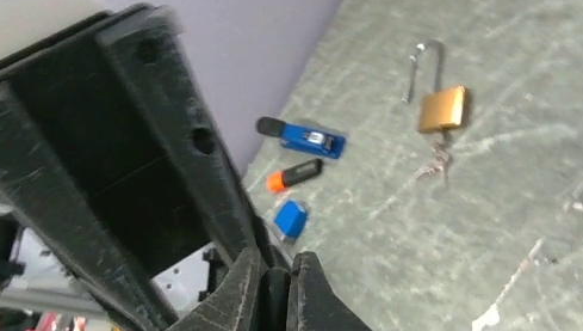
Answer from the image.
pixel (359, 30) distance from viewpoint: 778 mm
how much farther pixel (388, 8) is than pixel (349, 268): 113 mm
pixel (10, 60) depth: 163 mm
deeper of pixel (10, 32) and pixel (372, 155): pixel (372, 155)
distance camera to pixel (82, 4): 168 mm
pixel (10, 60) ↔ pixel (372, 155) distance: 538 mm
